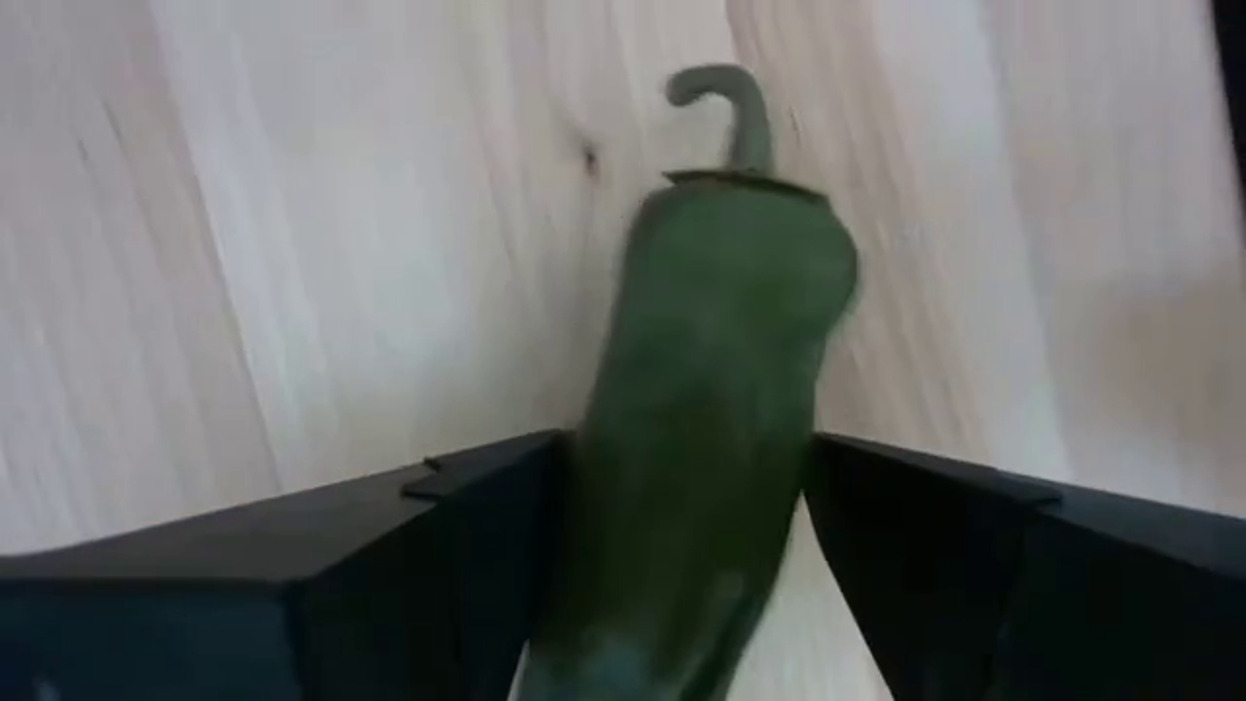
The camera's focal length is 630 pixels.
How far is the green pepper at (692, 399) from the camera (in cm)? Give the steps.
Physical size ~ 3.4 cm
Edge pixels: (598, 374), (812, 432)
Size in pixels = sqrt((812 - 598)**2 + (432 - 374)**2) = 222 px
Distance from the camera = focal length * physical size / size in pixels = 630 * 3.4 / 222 = 9.6 cm
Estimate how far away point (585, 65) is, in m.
0.113
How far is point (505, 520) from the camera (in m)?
0.073
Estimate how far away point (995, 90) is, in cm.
12.1
